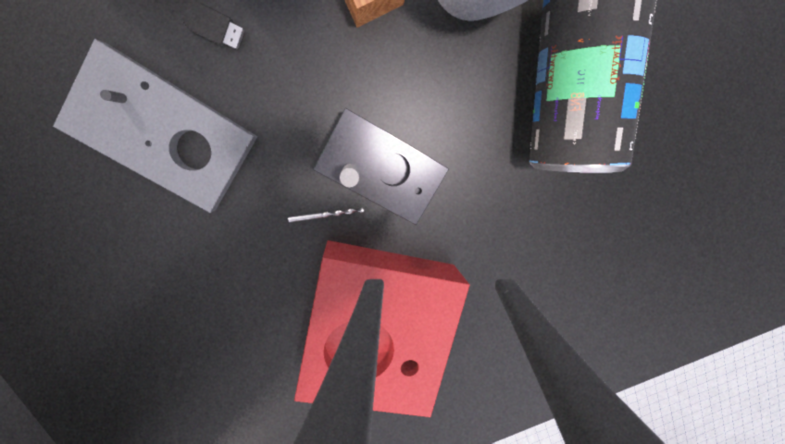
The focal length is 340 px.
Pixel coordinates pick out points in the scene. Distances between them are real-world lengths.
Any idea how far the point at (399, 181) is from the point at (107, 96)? 7.7 inches
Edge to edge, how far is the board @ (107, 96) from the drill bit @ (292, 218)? 2.0 inches
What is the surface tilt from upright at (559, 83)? 27°
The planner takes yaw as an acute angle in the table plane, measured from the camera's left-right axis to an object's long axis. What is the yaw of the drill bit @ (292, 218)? 7°
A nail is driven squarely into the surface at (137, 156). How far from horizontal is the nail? 90°
